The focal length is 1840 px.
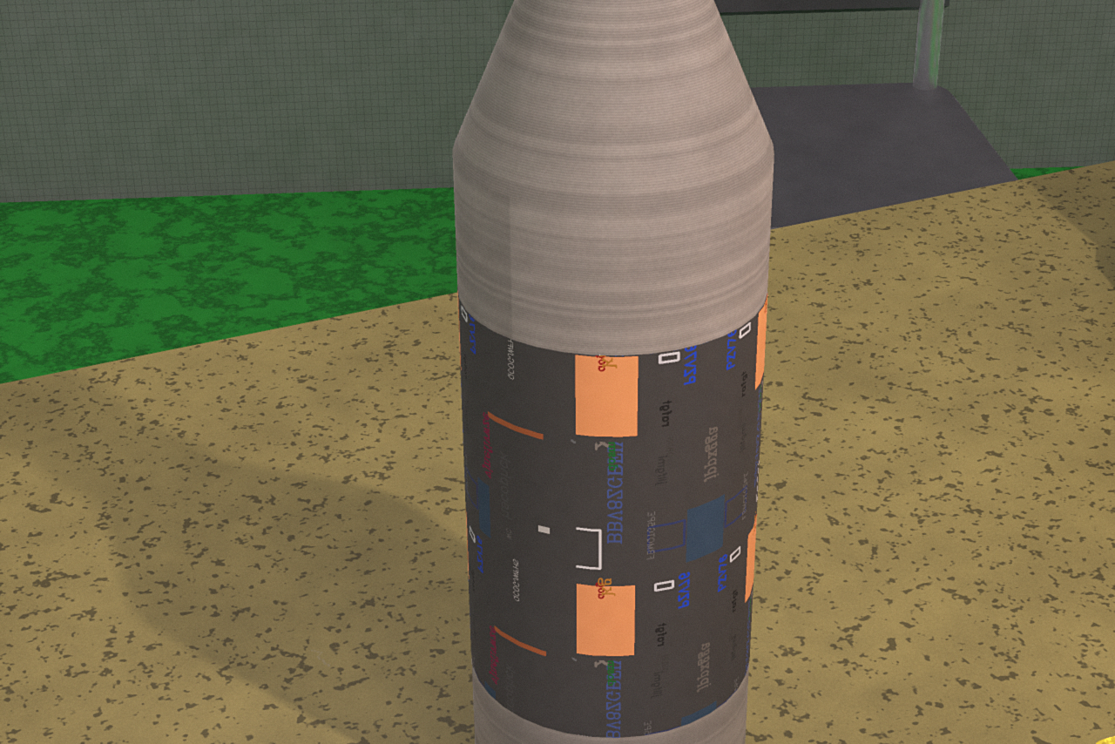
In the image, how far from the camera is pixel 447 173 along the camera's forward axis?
308.8cm

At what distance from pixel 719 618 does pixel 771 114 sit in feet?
5.422

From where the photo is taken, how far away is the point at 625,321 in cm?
41.5

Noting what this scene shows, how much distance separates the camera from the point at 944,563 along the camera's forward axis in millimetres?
611

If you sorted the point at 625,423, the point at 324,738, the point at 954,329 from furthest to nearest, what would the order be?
the point at 954,329 > the point at 324,738 > the point at 625,423

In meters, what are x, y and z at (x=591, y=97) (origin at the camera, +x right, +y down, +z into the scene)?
(0.007, -0.060, 0.401)

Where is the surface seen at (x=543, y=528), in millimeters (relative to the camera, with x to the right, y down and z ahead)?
(-3, 38, 446)

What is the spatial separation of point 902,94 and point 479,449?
175.6 cm

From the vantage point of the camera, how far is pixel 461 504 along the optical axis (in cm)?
64.6

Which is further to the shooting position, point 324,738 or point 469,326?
point 324,738

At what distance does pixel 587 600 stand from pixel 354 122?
2648mm

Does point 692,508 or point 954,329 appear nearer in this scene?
point 692,508

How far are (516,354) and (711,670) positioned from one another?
0.104 m

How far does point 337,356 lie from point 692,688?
315mm

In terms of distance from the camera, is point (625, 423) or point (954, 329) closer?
point (625, 423)

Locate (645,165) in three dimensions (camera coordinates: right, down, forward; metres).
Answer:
(0.019, -0.045, 0.402)

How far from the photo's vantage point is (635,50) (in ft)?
1.312

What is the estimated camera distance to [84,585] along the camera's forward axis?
60.4 centimetres

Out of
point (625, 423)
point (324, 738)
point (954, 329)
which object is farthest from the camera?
point (954, 329)

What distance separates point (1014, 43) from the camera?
3048mm

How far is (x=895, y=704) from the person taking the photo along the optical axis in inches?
21.47

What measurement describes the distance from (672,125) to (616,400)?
65 mm

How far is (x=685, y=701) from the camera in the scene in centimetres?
47.1
